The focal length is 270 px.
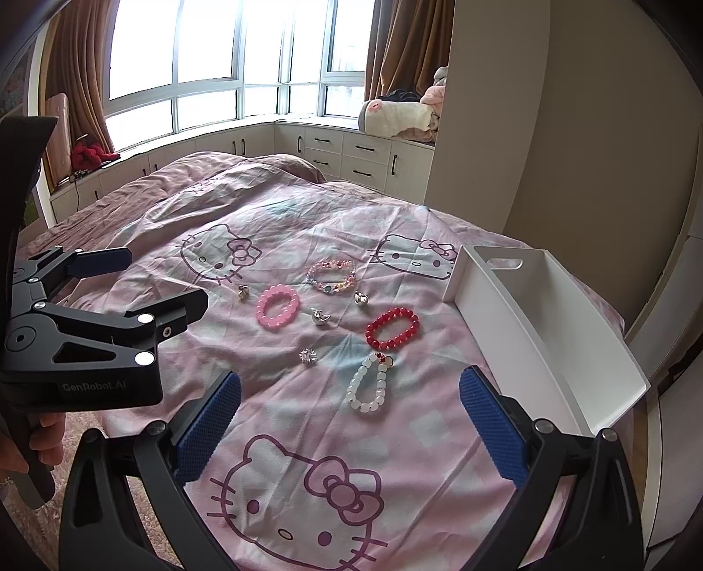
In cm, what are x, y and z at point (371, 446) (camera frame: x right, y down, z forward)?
(2.0, 15.4, 23.6)

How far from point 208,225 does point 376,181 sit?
51.71 inches

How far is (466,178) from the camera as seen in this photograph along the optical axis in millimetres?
963

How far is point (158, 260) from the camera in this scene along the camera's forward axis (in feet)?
1.306

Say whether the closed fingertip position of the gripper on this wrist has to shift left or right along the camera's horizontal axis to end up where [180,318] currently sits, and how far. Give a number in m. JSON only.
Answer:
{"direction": "left", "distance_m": 0.085}

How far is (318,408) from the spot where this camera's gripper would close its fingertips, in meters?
0.166

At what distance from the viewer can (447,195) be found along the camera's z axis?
105.8cm

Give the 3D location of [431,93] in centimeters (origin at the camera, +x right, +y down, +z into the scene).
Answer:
(43.8, -108.7, 114.0)

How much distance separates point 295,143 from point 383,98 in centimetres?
77.7

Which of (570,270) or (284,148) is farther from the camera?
(284,148)

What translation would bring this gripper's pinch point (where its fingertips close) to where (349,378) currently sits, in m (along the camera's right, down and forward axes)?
(-0.003, 0.063, 0.168)

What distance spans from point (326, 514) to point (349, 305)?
0.916 ft

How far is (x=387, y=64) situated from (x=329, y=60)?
767mm

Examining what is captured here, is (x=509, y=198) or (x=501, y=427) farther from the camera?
(x=509, y=198)

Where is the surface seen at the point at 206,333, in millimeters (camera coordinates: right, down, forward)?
(-193, 55, 320)

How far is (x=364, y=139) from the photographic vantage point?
1.477 m

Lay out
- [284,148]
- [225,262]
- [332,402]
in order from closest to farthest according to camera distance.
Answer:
1. [332,402]
2. [225,262]
3. [284,148]

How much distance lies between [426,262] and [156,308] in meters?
0.421

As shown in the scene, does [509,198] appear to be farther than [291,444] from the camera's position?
Yes

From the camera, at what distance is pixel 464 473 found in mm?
207

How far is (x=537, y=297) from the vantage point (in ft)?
1.248

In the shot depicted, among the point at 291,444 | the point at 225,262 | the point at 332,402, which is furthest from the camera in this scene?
the point at 225,262

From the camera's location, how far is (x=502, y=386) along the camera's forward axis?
0.903 feet

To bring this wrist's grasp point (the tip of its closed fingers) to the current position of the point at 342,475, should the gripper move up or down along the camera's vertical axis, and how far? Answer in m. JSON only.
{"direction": "down", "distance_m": 0.136}

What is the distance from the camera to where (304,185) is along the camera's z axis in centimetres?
68.2

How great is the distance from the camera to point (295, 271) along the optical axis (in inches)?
17.31

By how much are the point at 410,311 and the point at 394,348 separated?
0.209 feet
